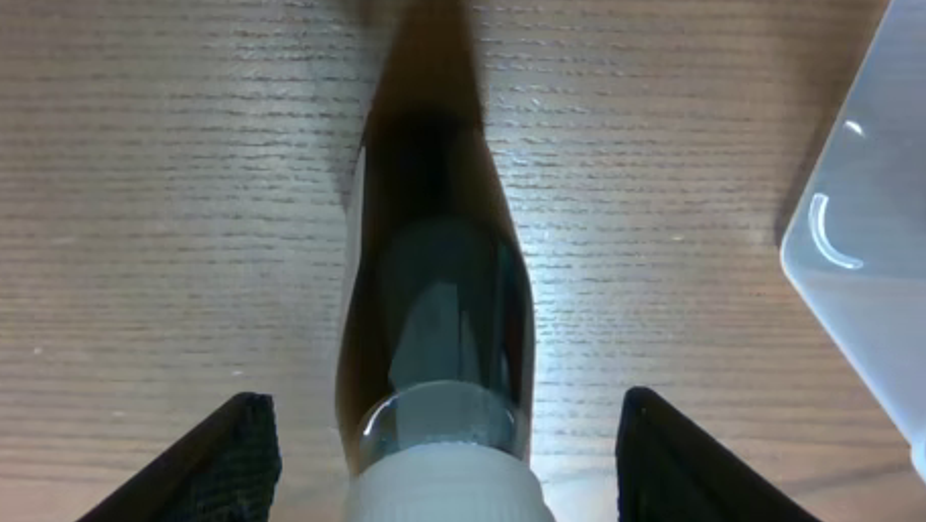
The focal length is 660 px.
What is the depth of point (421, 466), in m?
0.083
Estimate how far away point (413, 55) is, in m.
0.154
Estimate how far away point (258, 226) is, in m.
0.175
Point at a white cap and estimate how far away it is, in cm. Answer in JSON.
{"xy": [445, 496], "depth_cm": 7.9}
